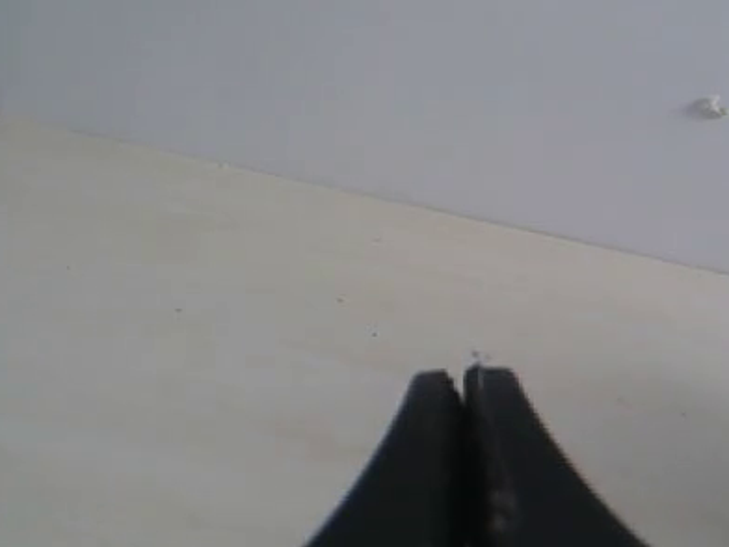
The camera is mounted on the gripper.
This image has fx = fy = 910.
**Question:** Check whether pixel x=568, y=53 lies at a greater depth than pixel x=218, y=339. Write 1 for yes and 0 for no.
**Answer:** 1

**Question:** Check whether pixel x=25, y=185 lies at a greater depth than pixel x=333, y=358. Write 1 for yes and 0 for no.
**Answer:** 1

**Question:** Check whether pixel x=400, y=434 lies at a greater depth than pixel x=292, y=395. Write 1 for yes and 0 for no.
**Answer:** 0

